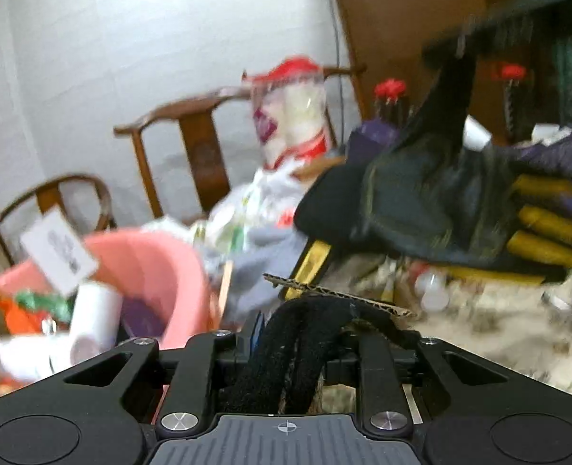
Depth of the point at (x=41, y=323) from the viewer? A rough figure will do.

23cm

Depth reading at the point at (x=484, y=390)? A rough figure will do.

6cm

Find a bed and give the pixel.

I can't answer that: there isn't a bed in the photo.

What's the distance between the pink basin @ (x=156, y=262) and the point at (x=153, y=47)? A rough figure will do.

121cm

